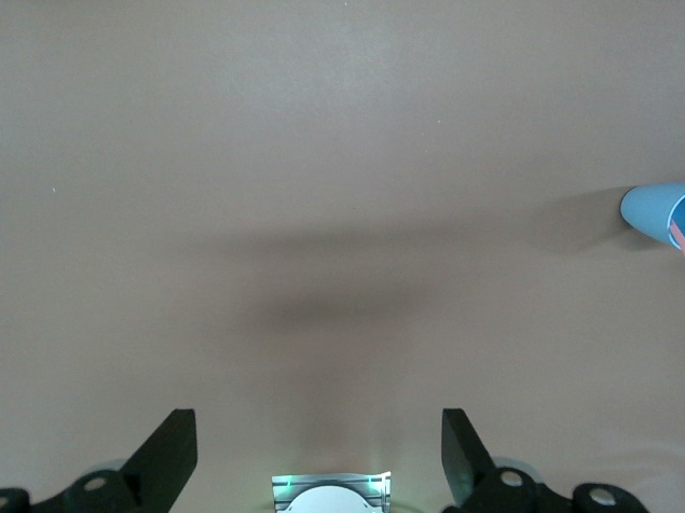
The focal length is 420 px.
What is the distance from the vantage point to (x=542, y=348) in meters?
0.619

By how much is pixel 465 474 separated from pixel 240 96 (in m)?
0.492

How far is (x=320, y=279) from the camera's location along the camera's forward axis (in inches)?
22.90

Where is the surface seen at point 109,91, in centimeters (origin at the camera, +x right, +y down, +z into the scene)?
(-28.0, -19.9, 50.3)

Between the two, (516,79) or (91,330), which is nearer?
(516,79)

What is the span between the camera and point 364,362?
62.3cm

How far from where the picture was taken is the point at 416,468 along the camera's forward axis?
27.03 inches

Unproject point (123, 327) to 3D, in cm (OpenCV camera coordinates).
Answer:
(-31.5, 10.2, 60.0)

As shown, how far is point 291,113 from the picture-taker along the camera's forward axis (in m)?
0.514

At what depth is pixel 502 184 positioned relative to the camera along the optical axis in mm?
544

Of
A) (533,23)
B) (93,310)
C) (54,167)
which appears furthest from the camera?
(93,310)

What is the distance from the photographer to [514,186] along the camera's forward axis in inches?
21.44

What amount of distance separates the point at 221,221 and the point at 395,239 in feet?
0.763

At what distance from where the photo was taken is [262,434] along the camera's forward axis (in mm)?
662

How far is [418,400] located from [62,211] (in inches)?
22.43

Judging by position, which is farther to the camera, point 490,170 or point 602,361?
point 602,361

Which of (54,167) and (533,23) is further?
(54,167)

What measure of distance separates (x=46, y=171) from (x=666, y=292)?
0.861 meters

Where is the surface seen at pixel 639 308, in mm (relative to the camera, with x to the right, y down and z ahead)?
(434, 77, 601)

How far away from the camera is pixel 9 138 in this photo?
0.519 m

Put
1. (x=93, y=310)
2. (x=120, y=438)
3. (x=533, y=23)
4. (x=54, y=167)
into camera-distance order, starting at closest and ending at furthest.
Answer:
(x=533, y=23)
(x=54, y=167)
(x=93, y=310)
(x=120, y=438)

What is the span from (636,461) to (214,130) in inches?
33.07

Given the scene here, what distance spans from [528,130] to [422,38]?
174mm
